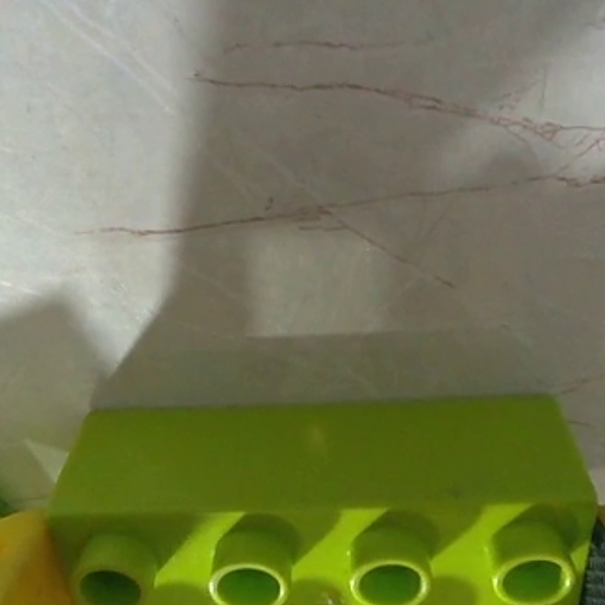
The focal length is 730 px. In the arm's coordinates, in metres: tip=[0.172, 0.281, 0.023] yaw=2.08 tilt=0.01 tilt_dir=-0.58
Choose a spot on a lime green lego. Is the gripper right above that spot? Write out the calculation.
Lime green lego: pixel (320, 516)
Going straight down, the gripper lands at: (327, 552)
Offset right in the image ≈ -0.001 m
Offset up in the image ≈ 0.011 m
Image right, in the arm's axes = (cos(yaw), sin(yaw)) = (cos(2.08), sin(2.08)) = (-0.487, 0.873)
Image up, in the arm's axes = (-sin(yaw), cos(yaw)) = (-0.873, -0.487)
Move = offset right × image right + offset up × image up = -0.001 × (-0.487, 0.873) + 0.011 × (-0.873, -0.487) = (-0.009, -0.006) m
New position = tip + move = (0.172, 0.281) + (-0.009, -0.006) = (0.163, 0.275) m
Distance to move = √((-0.009)² + (-0.006)²) = 0.011 m
Lined up (within 0.02 m)? 0.011 < 0.02, so yes
